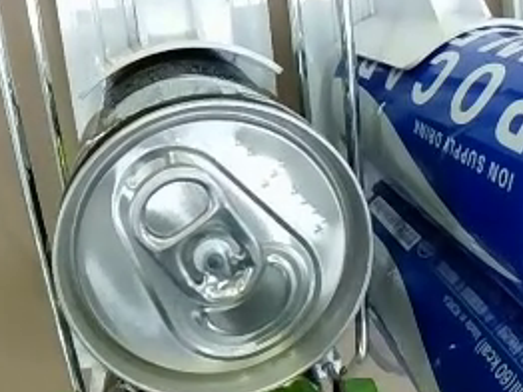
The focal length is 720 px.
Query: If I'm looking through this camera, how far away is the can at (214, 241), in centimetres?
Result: 11.3
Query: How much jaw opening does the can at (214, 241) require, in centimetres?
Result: 5.1
